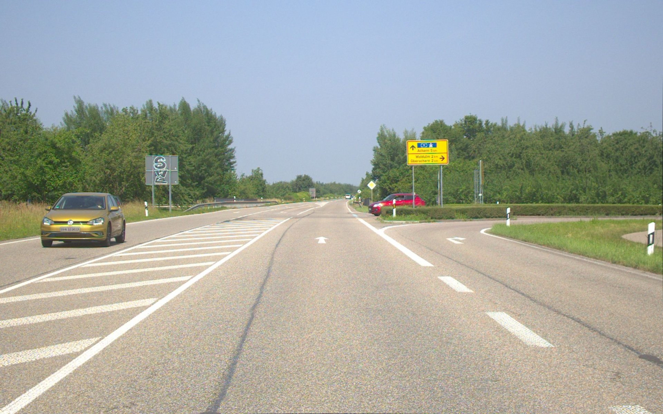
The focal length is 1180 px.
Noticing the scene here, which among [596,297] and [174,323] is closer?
[174,323]

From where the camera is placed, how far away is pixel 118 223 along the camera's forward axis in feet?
104

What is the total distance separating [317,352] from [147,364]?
1603mm

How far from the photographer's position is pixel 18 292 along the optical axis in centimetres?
1690

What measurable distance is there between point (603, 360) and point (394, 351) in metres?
1.89

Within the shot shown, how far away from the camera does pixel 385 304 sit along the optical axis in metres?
15.4

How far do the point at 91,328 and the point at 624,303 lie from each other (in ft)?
23.7

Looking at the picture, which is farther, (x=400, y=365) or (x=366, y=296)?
(x=366, y=296)

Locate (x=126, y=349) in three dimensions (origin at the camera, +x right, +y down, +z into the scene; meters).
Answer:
(-1.89, 1.36, 11.03)

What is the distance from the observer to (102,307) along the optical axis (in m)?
14.8

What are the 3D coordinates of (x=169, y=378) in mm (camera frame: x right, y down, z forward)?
(-1271, 1389, 9403)

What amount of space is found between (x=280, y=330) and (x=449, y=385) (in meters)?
3.71

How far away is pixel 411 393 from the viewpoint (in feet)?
29.3

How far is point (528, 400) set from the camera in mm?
8583

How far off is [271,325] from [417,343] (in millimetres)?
2040

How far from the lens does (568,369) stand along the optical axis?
9.98m

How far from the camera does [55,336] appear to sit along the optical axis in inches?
473

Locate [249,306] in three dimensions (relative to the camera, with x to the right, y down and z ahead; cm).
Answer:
(-102, 132, 1521)

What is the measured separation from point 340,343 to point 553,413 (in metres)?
3.78

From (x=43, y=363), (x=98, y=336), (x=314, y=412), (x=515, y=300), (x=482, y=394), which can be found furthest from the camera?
(x=515, y=300)

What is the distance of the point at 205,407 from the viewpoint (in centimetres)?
820

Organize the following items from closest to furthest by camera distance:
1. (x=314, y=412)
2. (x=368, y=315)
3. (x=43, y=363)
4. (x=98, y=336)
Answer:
1. (x=314, y=412)
2. (x=43, y=363)
3. (x=98, y=336)
4. (x=368, y=315)

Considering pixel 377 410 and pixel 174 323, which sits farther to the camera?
pixel 174 323
